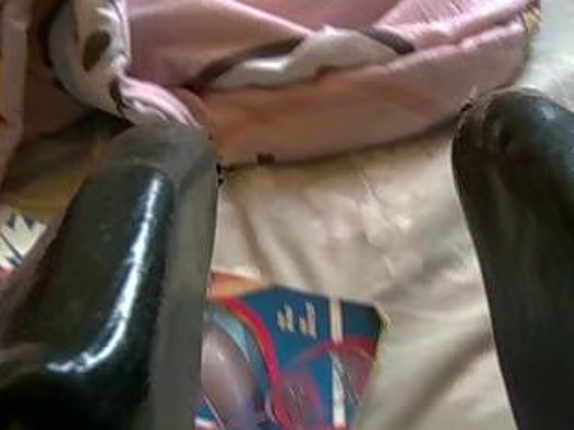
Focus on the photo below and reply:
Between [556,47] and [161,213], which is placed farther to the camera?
[556,47]

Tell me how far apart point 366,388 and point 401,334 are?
0.04m

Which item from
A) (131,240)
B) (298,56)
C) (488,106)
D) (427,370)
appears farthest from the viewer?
(298,56)

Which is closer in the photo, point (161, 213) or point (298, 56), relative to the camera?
point (161, 213)

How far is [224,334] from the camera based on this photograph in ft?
1.11

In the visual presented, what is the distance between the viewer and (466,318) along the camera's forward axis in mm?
351

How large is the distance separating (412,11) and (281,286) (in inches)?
8.81

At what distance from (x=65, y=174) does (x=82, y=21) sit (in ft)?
0.29

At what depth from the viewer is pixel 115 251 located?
0.07 meters

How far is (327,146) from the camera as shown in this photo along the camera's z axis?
0.43m

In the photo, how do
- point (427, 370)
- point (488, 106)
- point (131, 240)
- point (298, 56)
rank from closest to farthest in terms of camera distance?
point (131, 240)
point (488, 106)
point (427, 370)
point (298, 56)

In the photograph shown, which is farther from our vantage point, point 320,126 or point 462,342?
point 320,126

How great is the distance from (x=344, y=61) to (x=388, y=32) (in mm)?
32

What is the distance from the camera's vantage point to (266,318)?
1.116 ft

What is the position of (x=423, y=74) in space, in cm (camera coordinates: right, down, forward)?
(8.0, -8.2, 43.3)

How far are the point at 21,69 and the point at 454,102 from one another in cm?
24.7

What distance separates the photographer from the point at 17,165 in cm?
44.0

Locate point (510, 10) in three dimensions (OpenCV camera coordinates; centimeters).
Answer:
(14.3, -13.1, 47.2)

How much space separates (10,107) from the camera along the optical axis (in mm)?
412

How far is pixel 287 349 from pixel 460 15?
0.26m

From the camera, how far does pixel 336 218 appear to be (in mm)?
402

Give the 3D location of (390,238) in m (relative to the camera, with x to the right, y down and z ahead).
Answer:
(0.055, 0.013, 0.390)

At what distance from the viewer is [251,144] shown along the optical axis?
431 millimetres
